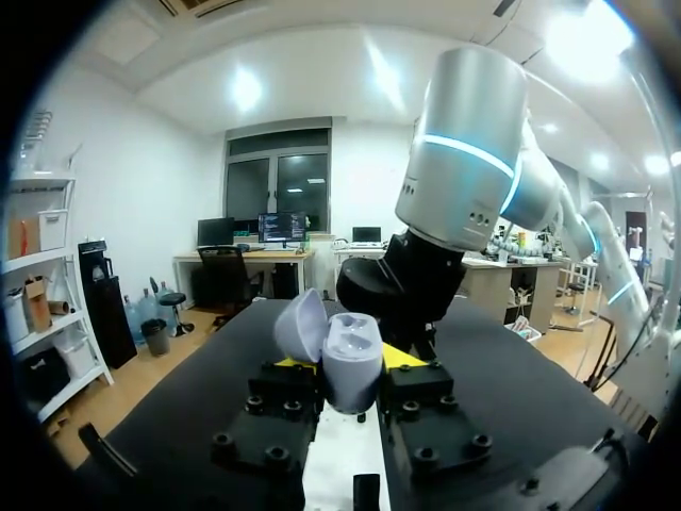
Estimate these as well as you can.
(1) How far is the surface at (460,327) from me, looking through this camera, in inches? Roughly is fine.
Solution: 18
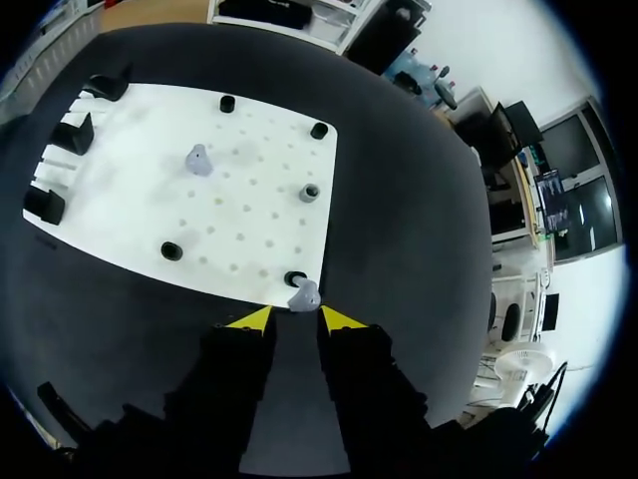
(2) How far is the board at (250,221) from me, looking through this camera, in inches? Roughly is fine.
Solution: 5
